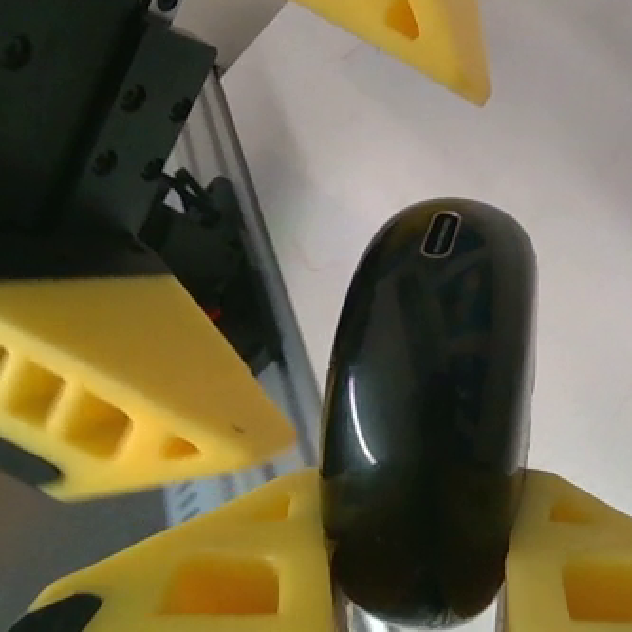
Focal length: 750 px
What size is the charging case along its longest edge (centimeters)? Say it as you would aloud.
Four centimetres
How wide is the charging case from the gripper's point of view (centimeters)? Say it as you would aloud.
Two centimetres
